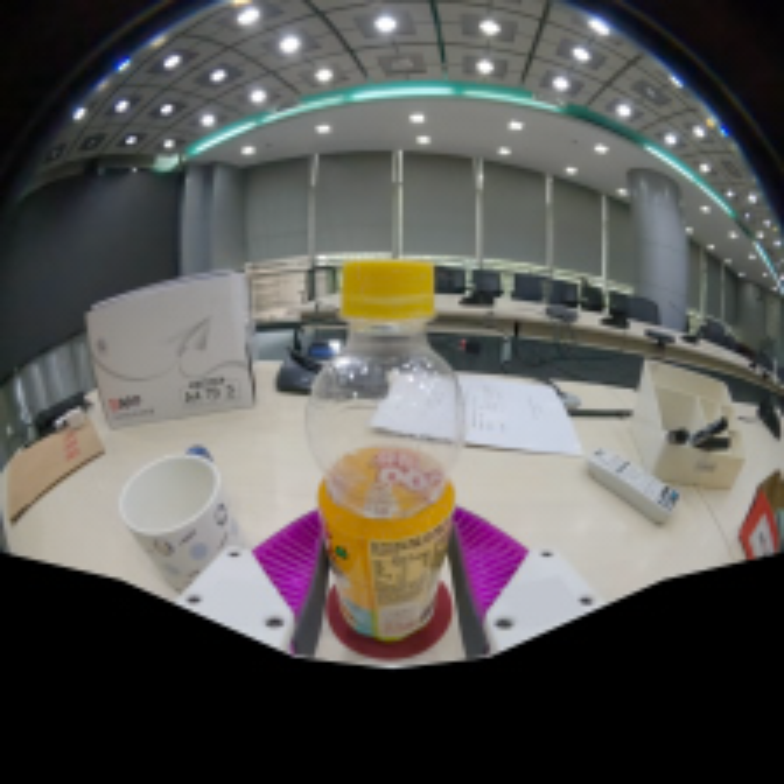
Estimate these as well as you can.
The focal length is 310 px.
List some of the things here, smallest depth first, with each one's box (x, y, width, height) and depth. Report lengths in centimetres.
1. red round coaster: [326, 584, 126, 74], 15.3 cm
2. white paper cup: [119, 455, 123, 137], 20.6 cm
3. small white box: [88, 270, 168, 157], 38.4 cm
4. white paper sheet: [371, 374, 213, 81], 44.9 cm
5. black cable: [287, 346, 35, 28], 56.2 cm
6. black monitor: [626, 298, 36, 28], 245.5 cm
7. black monitor: [511, 273, 31, 28], 422.3 cm
8. black monitor: [550, 280, 28, 28], 429.8 cm
9. black monitor: [434, 266, 32, 28], 434.9 cm
10. black monitor: [472, 270, 32, 28], 453.9 cm

